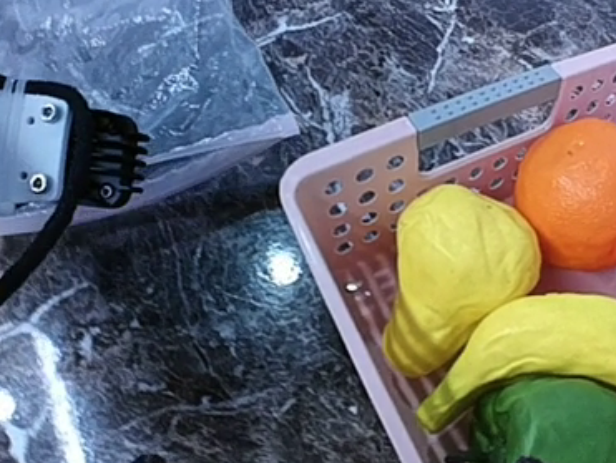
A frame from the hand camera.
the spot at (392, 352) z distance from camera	0.246 meters
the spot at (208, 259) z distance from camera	0.313 meters
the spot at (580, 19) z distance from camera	0.384 meters
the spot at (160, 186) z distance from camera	0.308 meters
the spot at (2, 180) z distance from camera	0.187 meters
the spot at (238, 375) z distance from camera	0.276 meters
